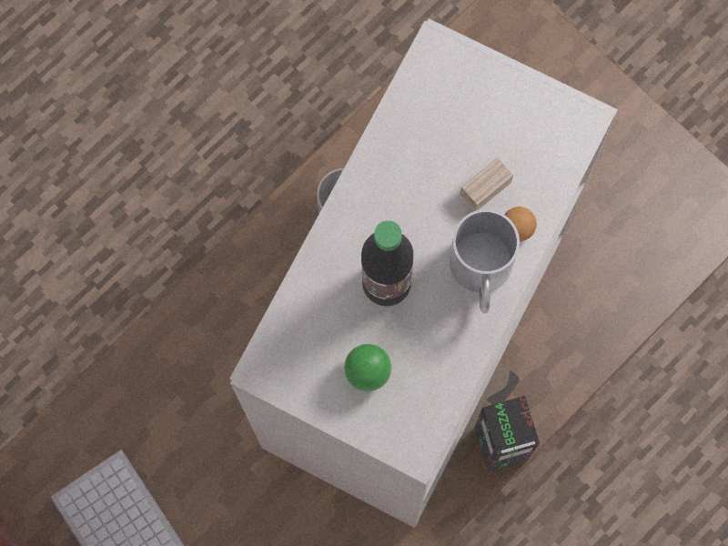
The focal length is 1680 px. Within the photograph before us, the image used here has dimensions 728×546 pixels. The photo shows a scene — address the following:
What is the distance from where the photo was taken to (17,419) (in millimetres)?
3353

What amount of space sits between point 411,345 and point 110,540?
2.465 feet

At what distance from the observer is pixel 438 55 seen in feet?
6.976

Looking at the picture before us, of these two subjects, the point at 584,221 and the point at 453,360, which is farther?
the point at 584,221

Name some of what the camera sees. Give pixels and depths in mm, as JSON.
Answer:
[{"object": "mug", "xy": [483, 252], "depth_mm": 2061}]

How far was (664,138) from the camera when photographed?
2.718 meters

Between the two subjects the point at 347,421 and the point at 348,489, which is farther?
the point at 348,489

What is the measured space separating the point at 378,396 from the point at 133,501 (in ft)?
2.266

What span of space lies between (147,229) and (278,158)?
30.6 cm

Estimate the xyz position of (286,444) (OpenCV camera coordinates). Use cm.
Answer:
(-11.0, 24.2, 237.1)

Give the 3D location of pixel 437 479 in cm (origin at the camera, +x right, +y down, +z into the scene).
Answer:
(11.2, 31.6, 258.2)

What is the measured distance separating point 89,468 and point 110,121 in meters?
1.095

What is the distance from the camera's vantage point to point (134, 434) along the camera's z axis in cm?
261.0

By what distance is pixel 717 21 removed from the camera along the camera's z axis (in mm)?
3542

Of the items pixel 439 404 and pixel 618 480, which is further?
pixel 618 480

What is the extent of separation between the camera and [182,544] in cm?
255.7

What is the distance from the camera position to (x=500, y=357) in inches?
103.37

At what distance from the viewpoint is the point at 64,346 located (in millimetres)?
3387
